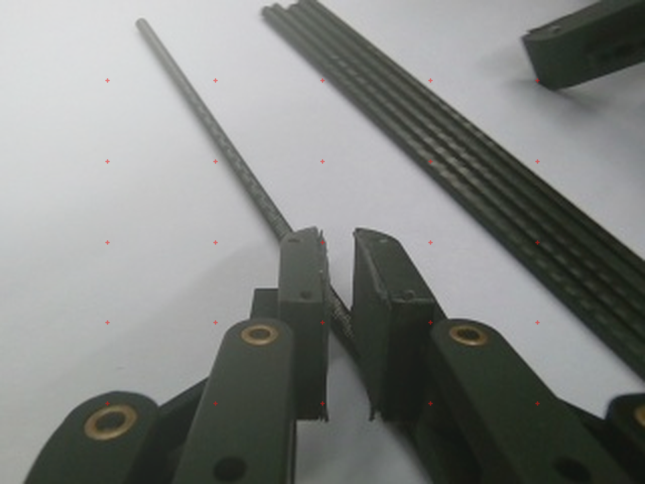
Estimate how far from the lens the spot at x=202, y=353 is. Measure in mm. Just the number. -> 104
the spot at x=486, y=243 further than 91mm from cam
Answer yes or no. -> yes
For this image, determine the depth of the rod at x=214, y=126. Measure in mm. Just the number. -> 136
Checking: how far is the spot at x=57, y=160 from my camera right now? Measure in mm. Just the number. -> 123
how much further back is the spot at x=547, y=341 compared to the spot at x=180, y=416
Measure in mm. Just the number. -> 56
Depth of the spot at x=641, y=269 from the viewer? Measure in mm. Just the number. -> 129
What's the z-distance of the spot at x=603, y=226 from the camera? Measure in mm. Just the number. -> 141
